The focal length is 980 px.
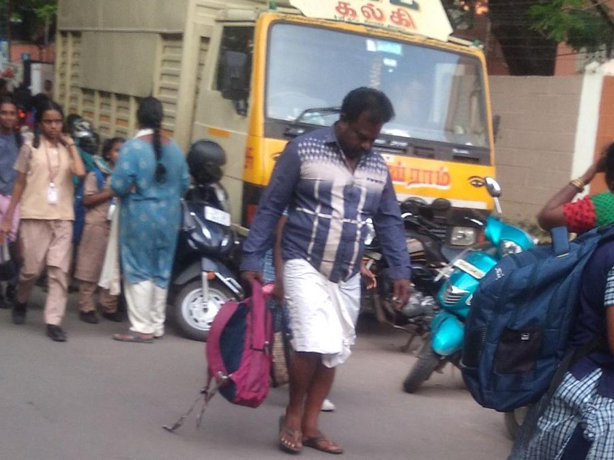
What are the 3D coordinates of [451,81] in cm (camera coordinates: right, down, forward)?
(116, -120, 783)

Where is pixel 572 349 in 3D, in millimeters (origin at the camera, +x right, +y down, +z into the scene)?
(779, 352, 2844)

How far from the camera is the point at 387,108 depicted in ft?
14.8

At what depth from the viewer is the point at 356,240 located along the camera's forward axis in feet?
15.3

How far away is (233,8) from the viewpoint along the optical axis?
8407mm

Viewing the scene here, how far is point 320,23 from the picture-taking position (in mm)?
7458

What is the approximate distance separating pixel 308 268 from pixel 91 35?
705cm

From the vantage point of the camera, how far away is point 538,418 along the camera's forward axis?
2.92 meters

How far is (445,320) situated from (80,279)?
10.4 ft

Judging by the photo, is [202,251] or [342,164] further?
[202,251]

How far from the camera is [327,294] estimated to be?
4640 millimetres

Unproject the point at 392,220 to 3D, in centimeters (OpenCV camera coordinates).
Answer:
(43, -5, 490)

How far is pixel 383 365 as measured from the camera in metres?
6.89

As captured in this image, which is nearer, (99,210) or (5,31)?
(99,210)

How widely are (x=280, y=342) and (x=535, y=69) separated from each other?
30.0ft

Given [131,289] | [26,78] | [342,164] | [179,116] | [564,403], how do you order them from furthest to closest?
[26,78] > [179,116] > [131,289] > [342,164] > [564,403]

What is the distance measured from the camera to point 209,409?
221 inches

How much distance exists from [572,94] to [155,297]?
6559 millimetres

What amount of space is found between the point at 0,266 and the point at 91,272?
2.23 feet

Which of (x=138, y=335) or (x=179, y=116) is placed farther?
(x=179, y=116)

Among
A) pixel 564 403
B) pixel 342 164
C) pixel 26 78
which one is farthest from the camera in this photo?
pixel 26 78

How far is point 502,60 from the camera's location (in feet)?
48.6

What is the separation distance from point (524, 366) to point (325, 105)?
471 centimetres
